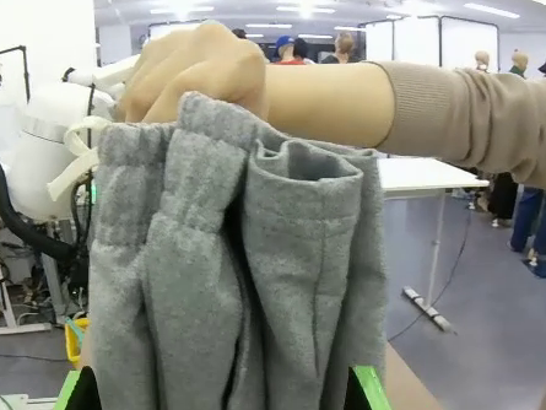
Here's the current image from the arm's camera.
Depth to pixel <534, 209>, please. [feet]
10.1
Camera distance of pixel <488, 400> in feet?
5.7
distance from camera to pixel <437, 367> in feet?
6.6
